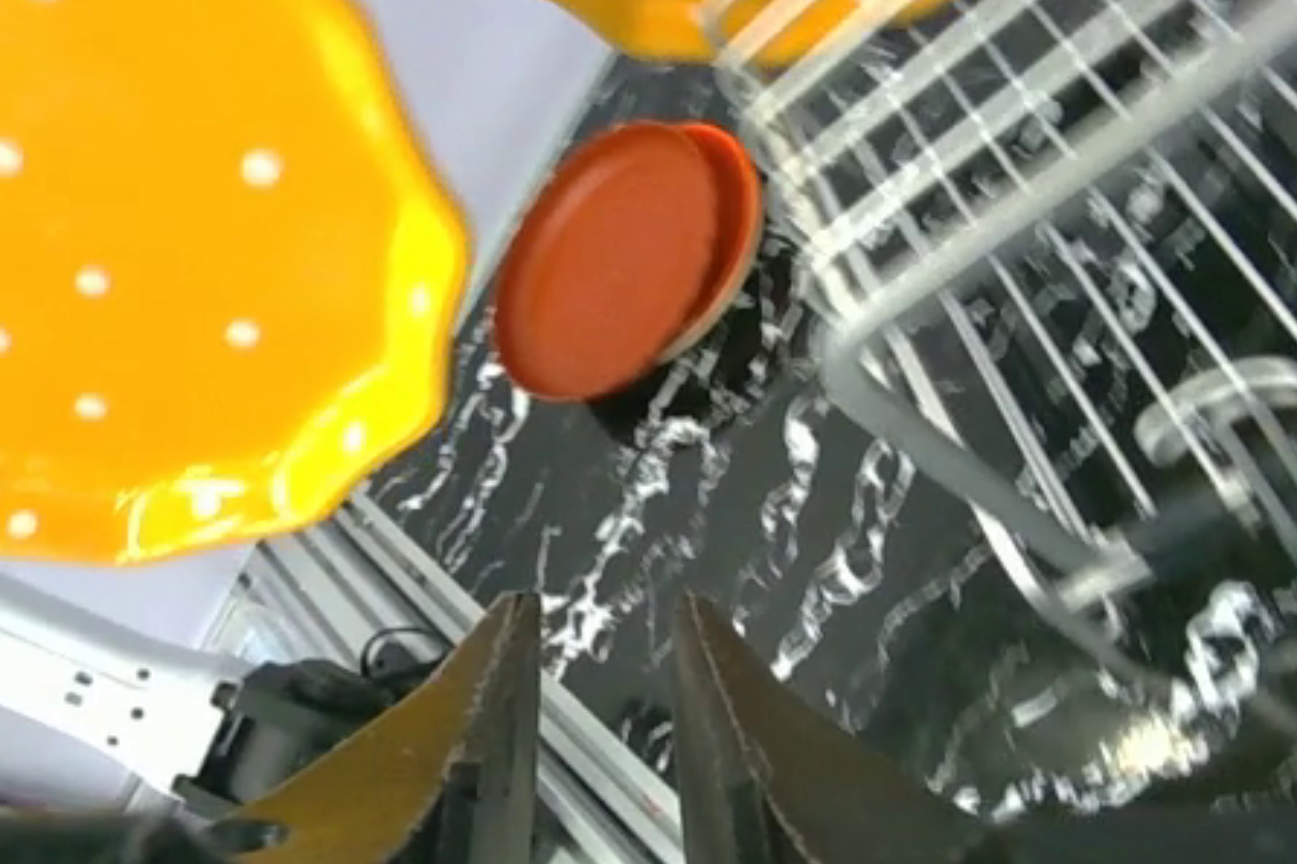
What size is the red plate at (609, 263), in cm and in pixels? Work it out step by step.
Real span: about 17.3 cm
Opposite edges: (542, 397), (676, 129)
Span in the image = sqrt((676 - 542)^2 + (397 - 129)^2) = 300 px
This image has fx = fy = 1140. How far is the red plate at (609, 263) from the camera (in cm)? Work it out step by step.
Depth = focal length * real span / span in the image = 1140 * 17.3 / 300 = 65.7 cm
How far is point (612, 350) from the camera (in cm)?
65.1
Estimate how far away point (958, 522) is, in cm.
49.3
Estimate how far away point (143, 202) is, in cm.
22.3
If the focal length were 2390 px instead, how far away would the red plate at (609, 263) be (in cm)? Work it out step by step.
Depth = focal length * real span / span in the image = 2390 * 17.3 / 300 = 137.8 cm
